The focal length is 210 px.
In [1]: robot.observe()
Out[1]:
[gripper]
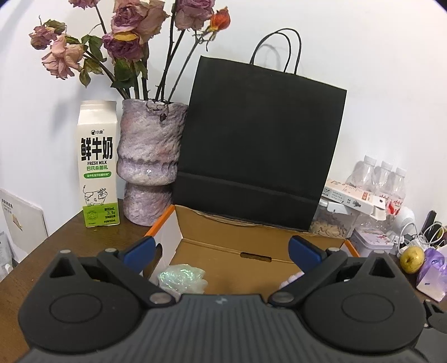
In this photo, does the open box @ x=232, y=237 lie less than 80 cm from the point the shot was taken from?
yes
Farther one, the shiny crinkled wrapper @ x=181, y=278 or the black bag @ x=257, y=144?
the black bag
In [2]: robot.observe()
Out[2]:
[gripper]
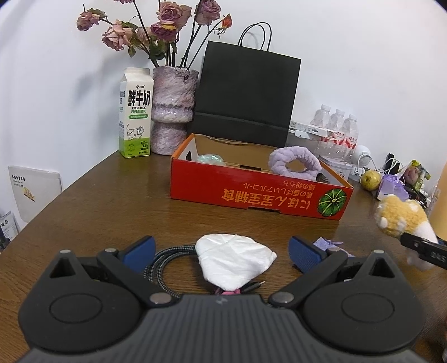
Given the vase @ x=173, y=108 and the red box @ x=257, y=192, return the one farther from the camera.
the vase
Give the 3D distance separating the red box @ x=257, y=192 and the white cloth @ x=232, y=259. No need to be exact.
16 cm
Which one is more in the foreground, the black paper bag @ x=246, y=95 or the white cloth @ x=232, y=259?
the white cloth
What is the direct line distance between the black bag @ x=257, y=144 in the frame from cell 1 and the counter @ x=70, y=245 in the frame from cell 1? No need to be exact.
37 cm
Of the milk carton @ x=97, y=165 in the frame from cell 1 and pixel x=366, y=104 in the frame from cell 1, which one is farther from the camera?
pixel x=366, y=104 in the frame from cell 1
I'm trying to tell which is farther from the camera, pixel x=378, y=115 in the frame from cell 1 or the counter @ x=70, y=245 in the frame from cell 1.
pixel x=378, y=115 in the frame from cell 1
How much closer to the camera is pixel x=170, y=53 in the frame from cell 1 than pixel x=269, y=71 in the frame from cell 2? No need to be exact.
22 cm
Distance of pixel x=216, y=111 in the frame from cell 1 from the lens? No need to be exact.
32 cm
